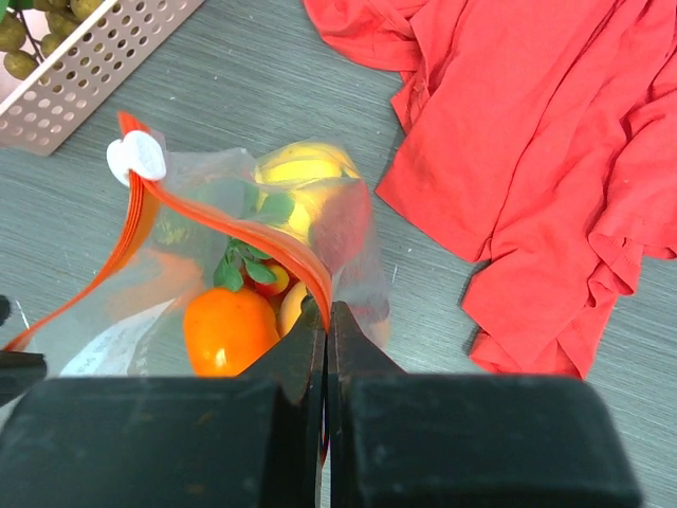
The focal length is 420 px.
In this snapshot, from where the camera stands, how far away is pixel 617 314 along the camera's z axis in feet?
1.208

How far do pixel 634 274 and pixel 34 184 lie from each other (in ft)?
1.707

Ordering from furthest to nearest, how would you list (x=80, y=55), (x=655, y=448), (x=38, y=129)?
(x=655, y=448)
(x=38, y=129)
(x=80, y=55)

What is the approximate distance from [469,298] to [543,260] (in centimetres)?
6.9

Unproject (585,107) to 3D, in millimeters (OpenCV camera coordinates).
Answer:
(209, -125, 340)

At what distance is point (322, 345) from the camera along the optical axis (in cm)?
10.1

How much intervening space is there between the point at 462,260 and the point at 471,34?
0.186m

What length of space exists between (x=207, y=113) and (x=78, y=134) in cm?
11.6

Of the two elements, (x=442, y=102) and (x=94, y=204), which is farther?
(x=94, y=204)

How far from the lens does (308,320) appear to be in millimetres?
120

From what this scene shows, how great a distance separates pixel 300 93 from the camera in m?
0.368

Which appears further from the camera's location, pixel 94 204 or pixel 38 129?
pixel 94 204

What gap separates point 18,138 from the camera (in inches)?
12.34

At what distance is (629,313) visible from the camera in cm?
36.8

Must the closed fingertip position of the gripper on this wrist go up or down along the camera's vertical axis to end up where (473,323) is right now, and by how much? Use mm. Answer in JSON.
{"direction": "down", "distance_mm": 39}

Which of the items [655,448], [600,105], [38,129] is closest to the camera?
[38,129]

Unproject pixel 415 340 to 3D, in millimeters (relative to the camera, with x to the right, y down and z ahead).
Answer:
(73, 72, 367)

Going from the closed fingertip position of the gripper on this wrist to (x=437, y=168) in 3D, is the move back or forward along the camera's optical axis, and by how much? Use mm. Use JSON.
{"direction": "forward", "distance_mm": 199}

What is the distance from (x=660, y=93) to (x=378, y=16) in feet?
0.807

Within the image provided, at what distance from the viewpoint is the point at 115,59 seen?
1.086 ft

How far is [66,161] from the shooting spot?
365mm

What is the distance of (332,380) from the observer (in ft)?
0.261

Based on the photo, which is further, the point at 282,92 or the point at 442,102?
the point at 282,92

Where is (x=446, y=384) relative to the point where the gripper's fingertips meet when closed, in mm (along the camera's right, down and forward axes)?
(12, -7, -115)

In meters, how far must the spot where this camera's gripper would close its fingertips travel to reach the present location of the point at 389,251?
0.226

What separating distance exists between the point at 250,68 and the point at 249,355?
255 mm

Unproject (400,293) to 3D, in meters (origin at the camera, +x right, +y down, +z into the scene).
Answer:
(0.060, 0.031, 0.368)
